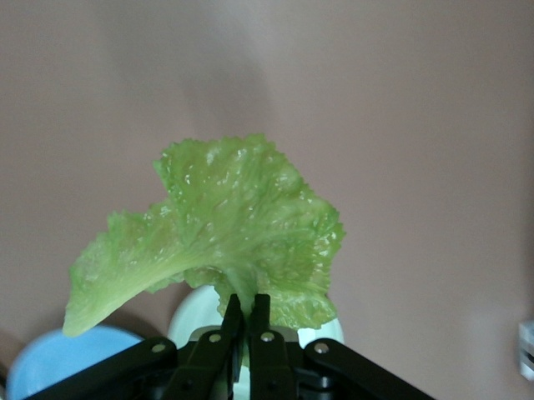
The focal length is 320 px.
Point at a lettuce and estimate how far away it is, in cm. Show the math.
Location: (239, 227)
Edge pixels: (96, 237), (342, 229)
Size in the image = √((342 - 96)² + (237 - 229)²) = 246 px
Actual size ≈ 11.6 cm
Depth = focal length × actual size / size in the image = 320 × 11.6 / 246 = 15.1 cm
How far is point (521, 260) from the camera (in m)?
0.39
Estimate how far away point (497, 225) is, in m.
0.38
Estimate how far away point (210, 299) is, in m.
0.37
